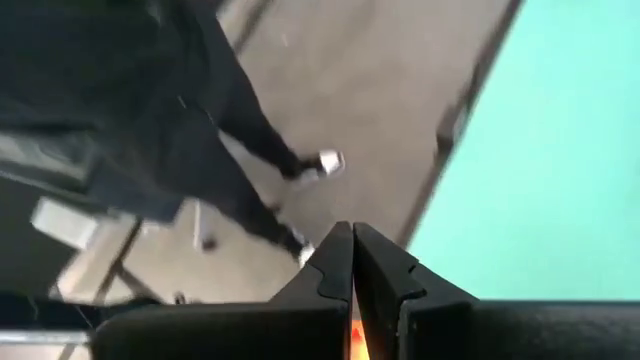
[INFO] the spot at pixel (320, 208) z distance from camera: 1.53 m.
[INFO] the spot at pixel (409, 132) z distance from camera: 1.48 m.
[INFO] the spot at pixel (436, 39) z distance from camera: 1.56 m.
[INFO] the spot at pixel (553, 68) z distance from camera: 0.46 m.
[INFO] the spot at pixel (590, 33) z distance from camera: 0.46 m.
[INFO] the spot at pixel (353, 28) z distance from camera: 1.76 m.
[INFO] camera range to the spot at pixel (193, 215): 1.74 m.
